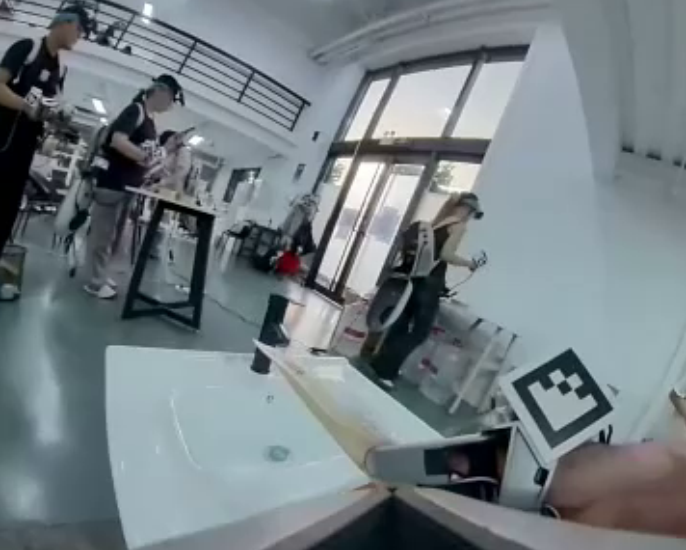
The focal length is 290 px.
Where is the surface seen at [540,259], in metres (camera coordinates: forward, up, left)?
(2.098, 0.199, -1.598)

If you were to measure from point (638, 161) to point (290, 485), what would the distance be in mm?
3099

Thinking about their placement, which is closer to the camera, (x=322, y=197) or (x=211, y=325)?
(x=211, y=325)

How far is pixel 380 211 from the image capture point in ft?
13.452

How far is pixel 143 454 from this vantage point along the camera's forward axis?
0.284 meters

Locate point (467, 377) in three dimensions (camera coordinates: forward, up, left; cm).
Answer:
(190.5, -72.8, -90.6)

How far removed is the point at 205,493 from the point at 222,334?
1762mm

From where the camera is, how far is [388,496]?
78 millimetres

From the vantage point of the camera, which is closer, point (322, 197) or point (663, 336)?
point (663, 336)

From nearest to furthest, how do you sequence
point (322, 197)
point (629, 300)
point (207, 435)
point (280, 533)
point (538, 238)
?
point (280, 533) < point (207, 435) < point (629, 300) < point (538, 238) < point (322, 197)

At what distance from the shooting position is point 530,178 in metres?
2.352

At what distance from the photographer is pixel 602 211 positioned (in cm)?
183.7

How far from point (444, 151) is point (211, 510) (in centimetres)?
397.6

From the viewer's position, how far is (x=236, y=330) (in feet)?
6.682

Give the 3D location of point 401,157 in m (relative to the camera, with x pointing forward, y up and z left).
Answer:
(4.051, 1.665, -0.770)

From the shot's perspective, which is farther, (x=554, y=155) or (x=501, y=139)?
(x=501, y=139)

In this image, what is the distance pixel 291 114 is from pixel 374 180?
219.7 cm

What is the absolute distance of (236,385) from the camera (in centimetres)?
52.4

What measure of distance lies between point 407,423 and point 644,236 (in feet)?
7.960

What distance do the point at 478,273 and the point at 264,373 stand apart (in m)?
2.338

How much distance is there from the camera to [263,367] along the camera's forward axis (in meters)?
0.600

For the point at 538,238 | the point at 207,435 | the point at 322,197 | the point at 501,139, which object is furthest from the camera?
the point at 322,197

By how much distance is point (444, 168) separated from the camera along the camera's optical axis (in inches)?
137.34
